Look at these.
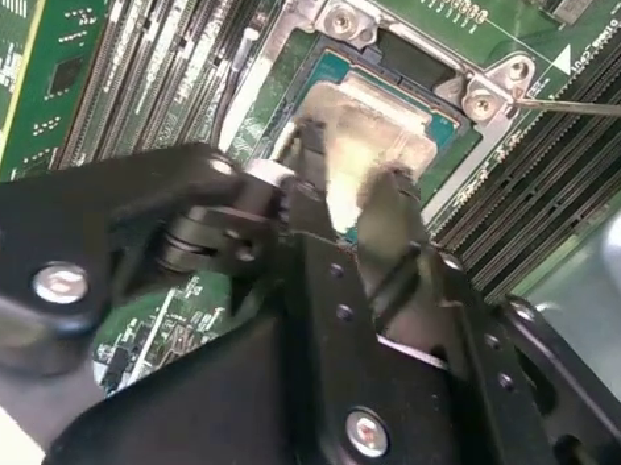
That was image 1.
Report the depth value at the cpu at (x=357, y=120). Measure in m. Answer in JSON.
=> {"estimate_m": 0.148}
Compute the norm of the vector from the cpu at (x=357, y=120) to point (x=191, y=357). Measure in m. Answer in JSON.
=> {"estimate_m": 0.096}
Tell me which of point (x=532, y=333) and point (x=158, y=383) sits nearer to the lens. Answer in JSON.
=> {"estimate": "point (x=158, y=383)"}
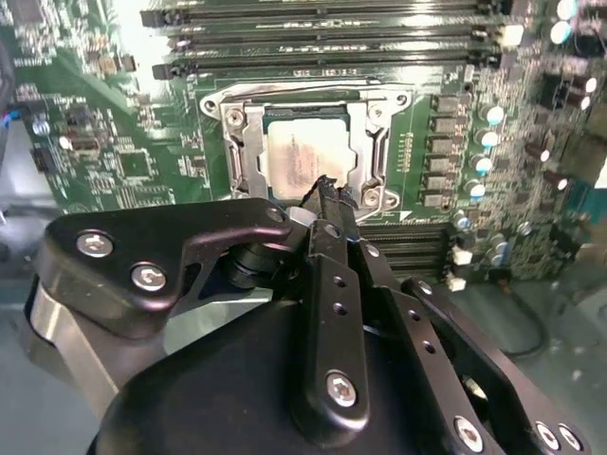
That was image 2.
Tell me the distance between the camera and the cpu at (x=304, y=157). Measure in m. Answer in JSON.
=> {"estimate_m": 0.190}
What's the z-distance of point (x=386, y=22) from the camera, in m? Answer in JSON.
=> {"estimate_m": 0.165}
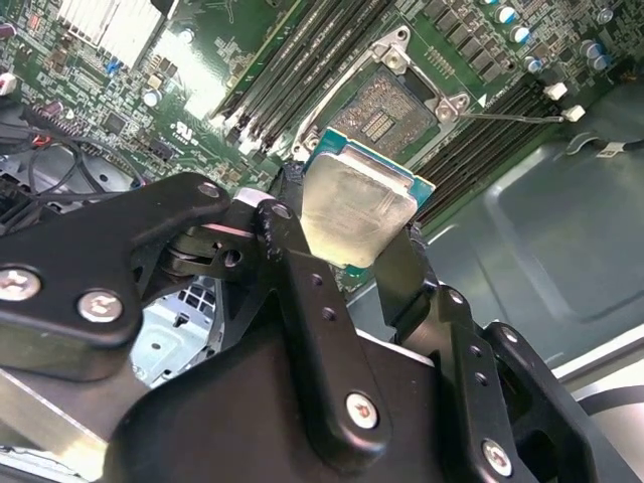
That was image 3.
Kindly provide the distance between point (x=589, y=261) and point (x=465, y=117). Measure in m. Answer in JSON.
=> {"estimate_m": 0.114}
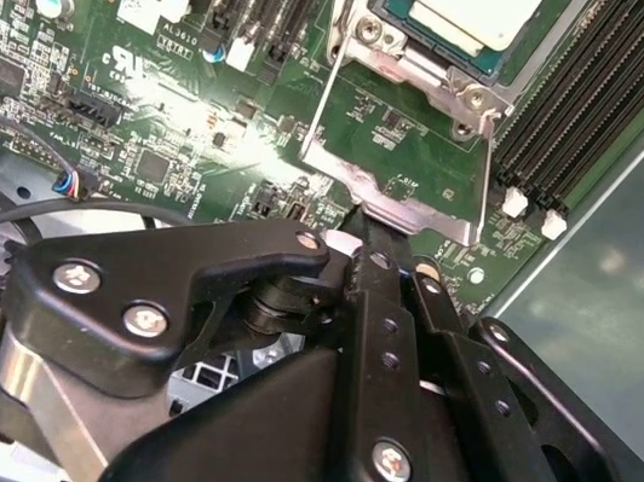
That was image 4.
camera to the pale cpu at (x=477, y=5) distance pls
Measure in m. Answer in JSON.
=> {"estimate_m": 0.157}
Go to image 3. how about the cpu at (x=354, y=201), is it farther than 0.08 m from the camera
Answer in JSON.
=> {"estimate": true}
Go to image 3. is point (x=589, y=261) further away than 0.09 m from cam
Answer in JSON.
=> {"estimate": true}
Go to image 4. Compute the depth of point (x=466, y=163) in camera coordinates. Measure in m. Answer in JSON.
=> {"estimate_m": 0.193}
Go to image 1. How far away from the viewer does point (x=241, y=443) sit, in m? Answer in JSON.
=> {"estimate_m": 0.062}
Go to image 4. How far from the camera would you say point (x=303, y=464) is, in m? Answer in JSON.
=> {"estimate_m": 0.063}
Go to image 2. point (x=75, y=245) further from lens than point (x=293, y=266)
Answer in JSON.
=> {"estimate": false}
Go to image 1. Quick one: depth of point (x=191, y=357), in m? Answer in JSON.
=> {"estimate_m": 0.071}
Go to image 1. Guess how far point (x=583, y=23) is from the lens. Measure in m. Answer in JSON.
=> {"estimate_m": 0.137}
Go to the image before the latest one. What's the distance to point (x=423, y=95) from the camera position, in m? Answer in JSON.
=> {"estimate_m": 0.245}
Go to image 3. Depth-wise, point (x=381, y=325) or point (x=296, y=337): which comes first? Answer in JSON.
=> {"estimate": "point (x=296, y=337)"}
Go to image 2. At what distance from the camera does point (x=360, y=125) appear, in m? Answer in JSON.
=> {"estimate_m": 0.183}
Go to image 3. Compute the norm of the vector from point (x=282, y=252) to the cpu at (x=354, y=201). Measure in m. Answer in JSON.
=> {"estimate_m": 0.056}
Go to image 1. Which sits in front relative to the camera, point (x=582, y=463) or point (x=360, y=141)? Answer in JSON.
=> {"estimate": "point (x=582, y=463)"}
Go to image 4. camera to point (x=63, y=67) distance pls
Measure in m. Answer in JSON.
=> {"estimate_m": 0.179}
